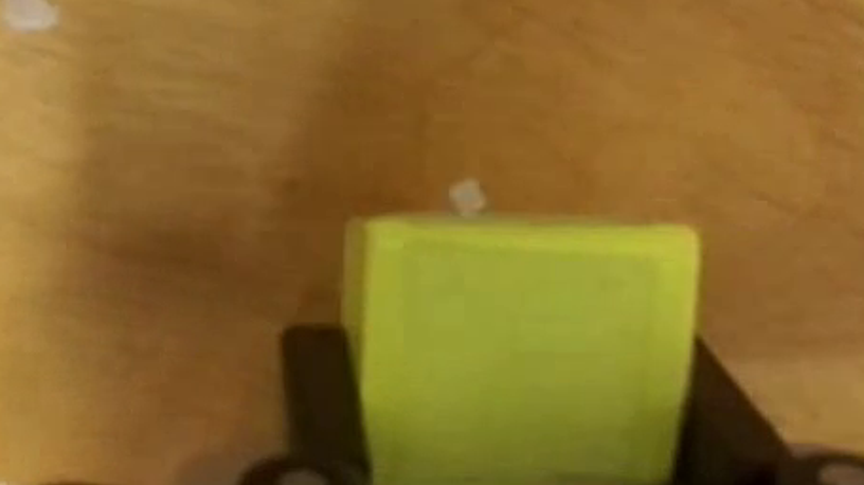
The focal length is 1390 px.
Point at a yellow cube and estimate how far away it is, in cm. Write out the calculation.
Pixel: (525, 353)
Edge pixels: (351, 354), (694, 354)
Size in pixels = 694 - 351 = 343 px
Physical size ~ 3.7 cm
Depth = focal length * physical size / size in pixels = 1390 * 3.7 / 343 = 15.0 cm
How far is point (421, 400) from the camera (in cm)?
15.1
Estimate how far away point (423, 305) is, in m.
0.149
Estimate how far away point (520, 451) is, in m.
0.152
